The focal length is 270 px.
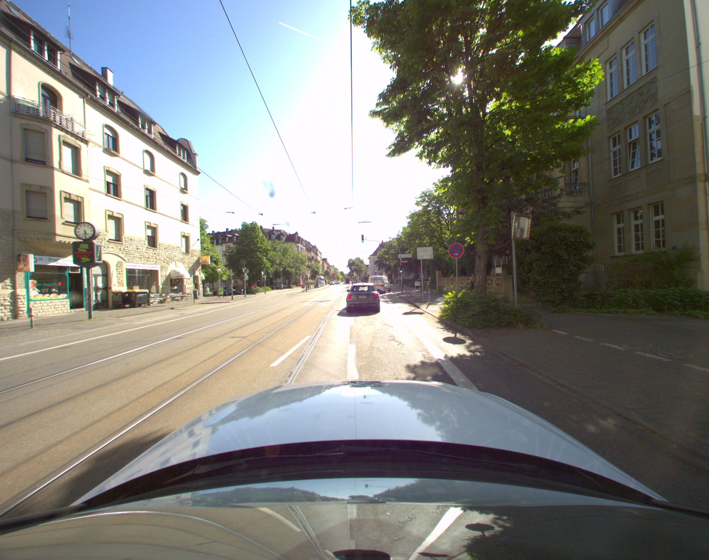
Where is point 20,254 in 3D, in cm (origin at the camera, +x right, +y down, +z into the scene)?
(-1858, -130, 1456)

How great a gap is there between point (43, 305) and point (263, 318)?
1494cm

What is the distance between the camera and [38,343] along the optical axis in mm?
8759

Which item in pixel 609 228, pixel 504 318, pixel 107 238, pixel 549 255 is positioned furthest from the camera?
pixel 107 238

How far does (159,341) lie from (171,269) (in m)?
23.6

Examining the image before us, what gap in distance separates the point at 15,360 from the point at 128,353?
2.56m

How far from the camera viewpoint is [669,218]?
37.5 ft

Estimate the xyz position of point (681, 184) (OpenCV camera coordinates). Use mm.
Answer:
(13320, -3813, 10973)

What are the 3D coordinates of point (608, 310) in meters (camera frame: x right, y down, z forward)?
(8.44, 1.06, 8.99)

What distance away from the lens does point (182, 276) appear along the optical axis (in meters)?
27.0

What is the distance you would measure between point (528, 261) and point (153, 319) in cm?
1862

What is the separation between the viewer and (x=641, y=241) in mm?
12776

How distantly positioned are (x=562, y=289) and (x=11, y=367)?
1550 centimetres

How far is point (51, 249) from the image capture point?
51.9 feet

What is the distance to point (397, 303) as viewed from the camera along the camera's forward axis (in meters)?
17.1

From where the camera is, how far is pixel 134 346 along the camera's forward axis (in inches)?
276

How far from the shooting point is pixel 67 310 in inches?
663

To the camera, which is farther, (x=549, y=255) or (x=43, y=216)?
(x=43, y=216)

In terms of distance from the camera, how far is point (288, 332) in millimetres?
7769

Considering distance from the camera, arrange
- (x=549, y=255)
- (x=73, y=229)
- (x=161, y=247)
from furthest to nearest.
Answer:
(x=161, y=247) > (x=73, y=229) > (x=549, y=255)

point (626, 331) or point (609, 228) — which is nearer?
point (626, 331)

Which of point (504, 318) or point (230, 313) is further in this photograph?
point (230, 313)

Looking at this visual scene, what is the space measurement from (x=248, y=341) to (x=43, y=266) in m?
22.1
